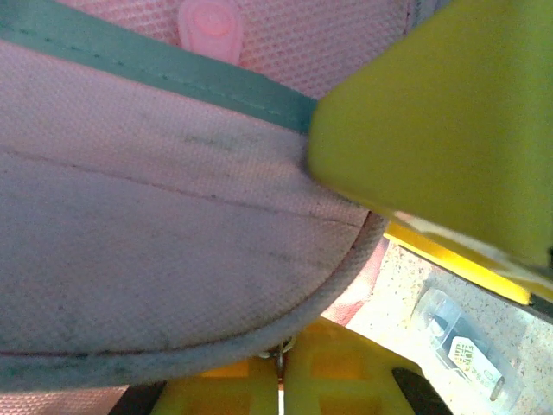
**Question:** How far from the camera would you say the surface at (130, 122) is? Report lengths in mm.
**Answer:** I'd estimate 60 millimetres.

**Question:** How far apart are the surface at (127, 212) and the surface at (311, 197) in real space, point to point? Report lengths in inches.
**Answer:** Around 1.3 inches.

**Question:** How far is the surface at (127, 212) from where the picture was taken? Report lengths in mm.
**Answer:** Estimated at 60 millimetres.

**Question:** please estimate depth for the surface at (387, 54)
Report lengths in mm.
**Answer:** 46 millimetres from the camera.

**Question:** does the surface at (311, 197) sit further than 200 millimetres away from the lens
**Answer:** No

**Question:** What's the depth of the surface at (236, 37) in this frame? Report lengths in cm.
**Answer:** Depth: 6.4 centimetres.

